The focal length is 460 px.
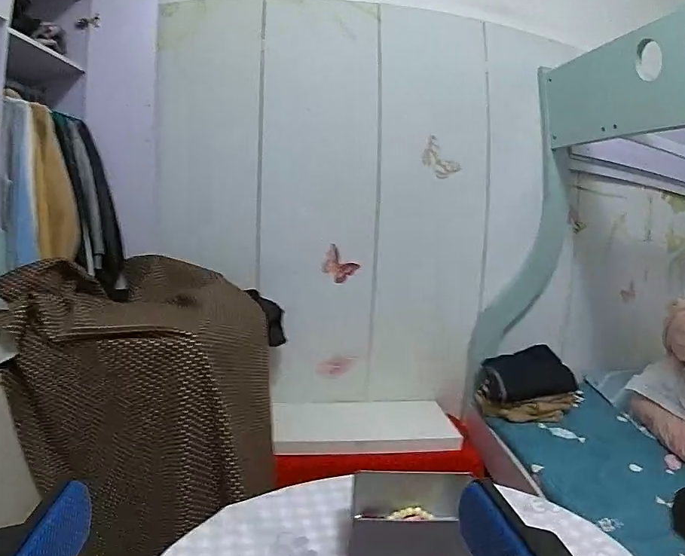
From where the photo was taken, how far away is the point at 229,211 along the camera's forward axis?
1.50 m

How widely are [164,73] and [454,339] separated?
1.38 meters

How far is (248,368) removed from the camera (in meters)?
1.04

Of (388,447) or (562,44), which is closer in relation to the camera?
(388,447)

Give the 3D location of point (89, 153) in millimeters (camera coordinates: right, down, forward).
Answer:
(-738, -404, 1213)

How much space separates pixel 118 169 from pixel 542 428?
1597 mm

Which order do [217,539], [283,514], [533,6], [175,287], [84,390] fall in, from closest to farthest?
[217,539] → [283,514] → [84,390] → [175,287] → [533,6]

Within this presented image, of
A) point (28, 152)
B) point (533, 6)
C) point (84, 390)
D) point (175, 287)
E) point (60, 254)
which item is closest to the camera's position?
point (84, 390)

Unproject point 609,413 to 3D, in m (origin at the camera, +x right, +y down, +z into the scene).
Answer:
(0.984, 0.437, 1.425)

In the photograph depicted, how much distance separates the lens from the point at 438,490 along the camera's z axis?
0.49 meters

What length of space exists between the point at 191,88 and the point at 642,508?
181.9 centimetres

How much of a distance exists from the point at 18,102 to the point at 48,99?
0.49m

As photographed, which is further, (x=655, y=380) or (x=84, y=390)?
(x=655, y=380)

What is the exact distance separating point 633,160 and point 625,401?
3.057 ft

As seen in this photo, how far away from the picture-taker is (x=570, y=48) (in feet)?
5.04

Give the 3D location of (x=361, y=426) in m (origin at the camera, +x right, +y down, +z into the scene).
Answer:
(0.067, 0.470, 1.424)

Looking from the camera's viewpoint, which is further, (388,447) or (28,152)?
(388,447)

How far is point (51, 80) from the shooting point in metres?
1.26

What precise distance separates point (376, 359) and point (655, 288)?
4.195 ft

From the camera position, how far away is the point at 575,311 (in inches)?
65.17

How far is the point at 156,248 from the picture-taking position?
1442 millimetres

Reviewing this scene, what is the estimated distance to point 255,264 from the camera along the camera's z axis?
1534mm

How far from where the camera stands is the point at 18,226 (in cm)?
88.9
